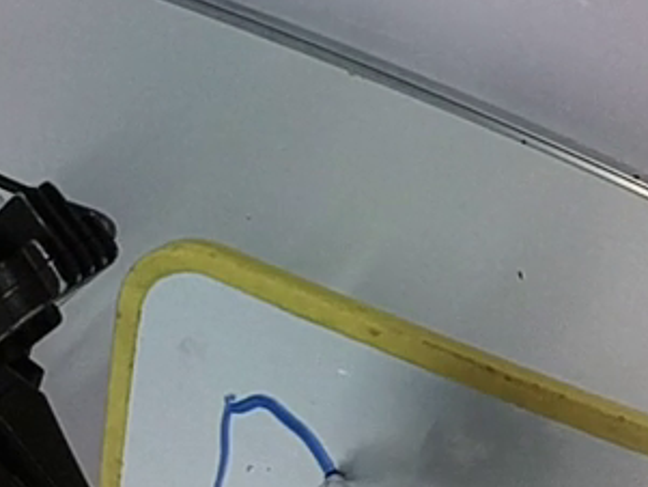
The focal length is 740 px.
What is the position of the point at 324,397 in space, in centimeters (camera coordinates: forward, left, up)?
(14.1, 0.0, -3.0)

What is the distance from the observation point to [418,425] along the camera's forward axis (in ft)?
0.44

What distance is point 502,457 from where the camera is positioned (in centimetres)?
13.0

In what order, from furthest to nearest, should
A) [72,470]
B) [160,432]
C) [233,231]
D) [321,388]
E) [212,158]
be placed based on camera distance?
[212,158] → [233,231] → [72,470] → [160,432] → [321,388]

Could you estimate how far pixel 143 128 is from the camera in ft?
1.53

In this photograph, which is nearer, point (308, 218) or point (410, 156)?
point (308, 218)

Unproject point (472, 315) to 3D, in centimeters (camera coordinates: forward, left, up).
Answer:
(38.6, -7.8, -3.8)

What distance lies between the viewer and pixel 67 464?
208 mm

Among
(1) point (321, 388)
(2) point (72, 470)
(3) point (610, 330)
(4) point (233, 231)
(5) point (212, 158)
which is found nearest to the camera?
(1) point (321, 388)

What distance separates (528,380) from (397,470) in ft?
0.11

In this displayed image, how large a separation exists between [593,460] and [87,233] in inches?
4.63

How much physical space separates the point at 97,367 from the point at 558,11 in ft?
1.12

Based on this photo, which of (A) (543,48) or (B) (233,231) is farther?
(A) (543,48)

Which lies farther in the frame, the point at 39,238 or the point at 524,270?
the point at 524,270

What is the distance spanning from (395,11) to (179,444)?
41.2cm

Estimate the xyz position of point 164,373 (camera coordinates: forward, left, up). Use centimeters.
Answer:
(15.6, 3.4, -2.8)

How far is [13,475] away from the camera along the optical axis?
198 millimetres

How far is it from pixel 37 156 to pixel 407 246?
0.24 meters

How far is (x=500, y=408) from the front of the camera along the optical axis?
12.7 cm

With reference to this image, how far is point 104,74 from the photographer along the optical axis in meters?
0.50

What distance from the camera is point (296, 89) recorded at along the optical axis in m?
0.49

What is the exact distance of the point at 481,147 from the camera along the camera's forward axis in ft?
1.53

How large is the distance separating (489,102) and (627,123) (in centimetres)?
10.2
